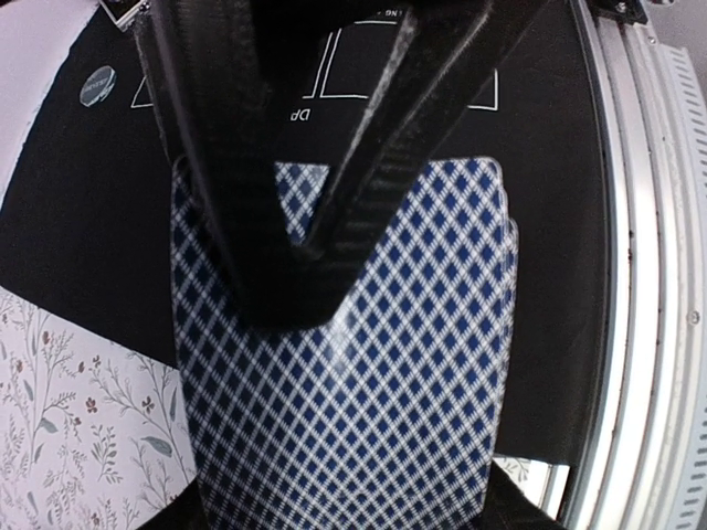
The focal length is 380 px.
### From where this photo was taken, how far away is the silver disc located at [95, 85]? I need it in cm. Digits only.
37.3

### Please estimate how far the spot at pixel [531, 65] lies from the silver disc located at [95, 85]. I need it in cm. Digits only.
49.9

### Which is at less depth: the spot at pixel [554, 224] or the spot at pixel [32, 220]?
spot at pixel [554, 224]

